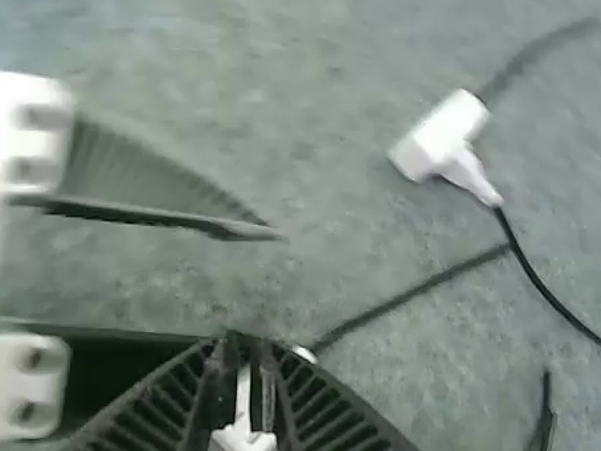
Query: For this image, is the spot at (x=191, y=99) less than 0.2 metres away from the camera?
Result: No.
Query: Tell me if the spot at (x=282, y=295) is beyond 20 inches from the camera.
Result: No.
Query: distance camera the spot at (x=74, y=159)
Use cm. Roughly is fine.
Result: 13 centimetres.
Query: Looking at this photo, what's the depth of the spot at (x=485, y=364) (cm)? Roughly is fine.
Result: 31 centimetres.
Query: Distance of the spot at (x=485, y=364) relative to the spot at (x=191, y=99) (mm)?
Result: 203 millimetres.
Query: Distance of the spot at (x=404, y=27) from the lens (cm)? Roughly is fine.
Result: 35 centimetres.
